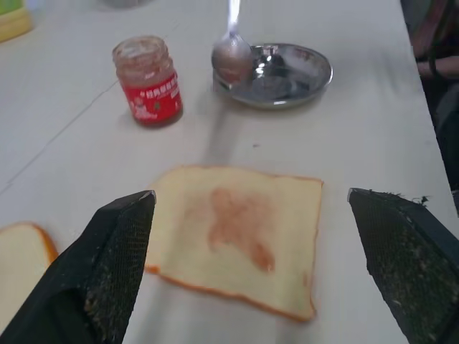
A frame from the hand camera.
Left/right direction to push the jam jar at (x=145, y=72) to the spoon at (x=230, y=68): right.
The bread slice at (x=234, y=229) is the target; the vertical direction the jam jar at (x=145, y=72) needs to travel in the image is down.
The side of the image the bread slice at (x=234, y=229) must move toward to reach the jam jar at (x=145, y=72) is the left.
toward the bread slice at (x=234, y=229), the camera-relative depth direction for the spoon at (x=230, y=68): closer
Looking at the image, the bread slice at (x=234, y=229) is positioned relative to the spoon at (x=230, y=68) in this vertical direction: down.
